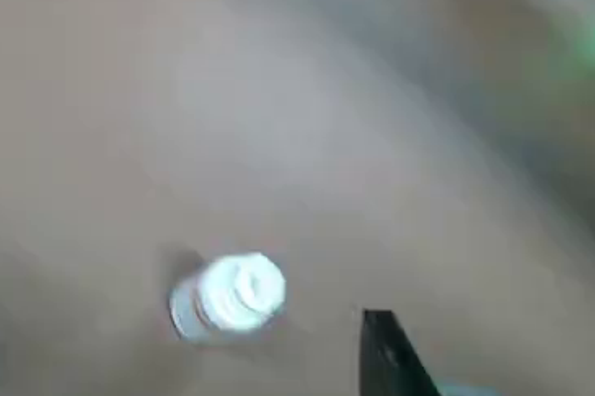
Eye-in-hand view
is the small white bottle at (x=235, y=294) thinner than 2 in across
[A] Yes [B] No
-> [A]
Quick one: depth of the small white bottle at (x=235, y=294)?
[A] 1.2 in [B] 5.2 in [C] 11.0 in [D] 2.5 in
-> [C]
